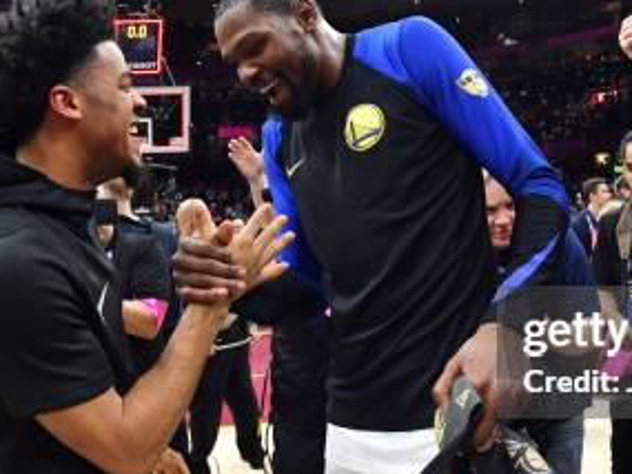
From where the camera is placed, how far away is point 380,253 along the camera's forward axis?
209cm

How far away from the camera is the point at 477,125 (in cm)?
194

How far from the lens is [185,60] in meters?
27.9

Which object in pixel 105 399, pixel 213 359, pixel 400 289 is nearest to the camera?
pixel 105 399

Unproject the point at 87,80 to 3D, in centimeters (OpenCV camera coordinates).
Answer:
(-47, -32, 174)

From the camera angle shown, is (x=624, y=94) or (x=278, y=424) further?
(x=624, y=94)

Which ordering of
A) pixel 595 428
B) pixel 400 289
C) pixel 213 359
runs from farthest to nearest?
pixel 595 428, pixel 213 359, pixel 400 289

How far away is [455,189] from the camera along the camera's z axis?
2063mm

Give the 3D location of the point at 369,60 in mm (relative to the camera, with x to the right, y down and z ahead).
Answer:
(139, -456, 2122)

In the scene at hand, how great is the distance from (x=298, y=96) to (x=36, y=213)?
2.43ft

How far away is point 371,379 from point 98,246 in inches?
30.7

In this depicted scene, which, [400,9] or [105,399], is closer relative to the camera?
[105,399]

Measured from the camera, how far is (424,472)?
1644mm

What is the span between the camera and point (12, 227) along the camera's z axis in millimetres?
1609

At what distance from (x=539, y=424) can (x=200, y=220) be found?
1226 millimetres

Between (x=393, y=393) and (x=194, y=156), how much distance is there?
27450 millimetres

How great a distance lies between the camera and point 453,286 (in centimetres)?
208

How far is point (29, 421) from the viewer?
5.36ft

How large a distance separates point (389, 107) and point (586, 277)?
1.32 meters

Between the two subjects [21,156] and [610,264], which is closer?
[21,156]

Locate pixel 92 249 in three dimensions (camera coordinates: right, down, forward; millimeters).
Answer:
(-469, 24, 1791)

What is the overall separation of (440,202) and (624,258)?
255 cm

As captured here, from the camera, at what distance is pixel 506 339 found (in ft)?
5.34
